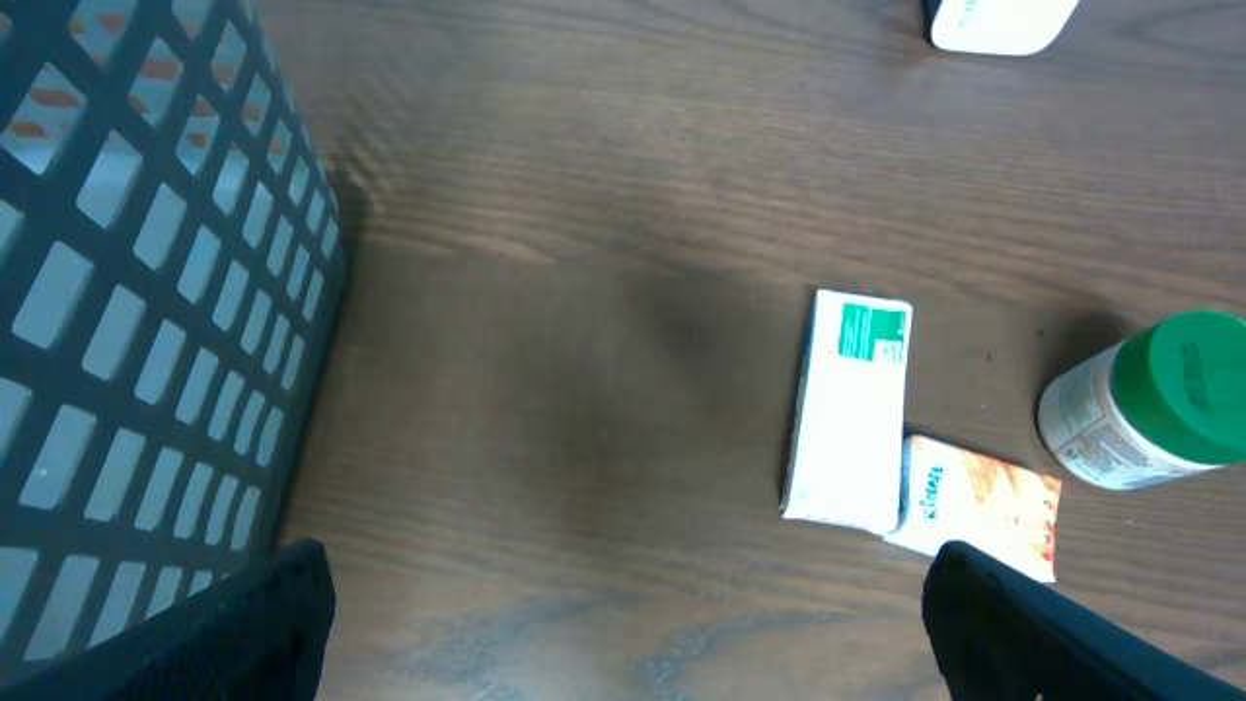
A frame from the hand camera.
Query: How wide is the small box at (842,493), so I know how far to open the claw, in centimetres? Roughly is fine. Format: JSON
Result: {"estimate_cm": 5}
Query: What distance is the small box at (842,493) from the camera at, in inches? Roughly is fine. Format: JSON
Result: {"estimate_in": 12}
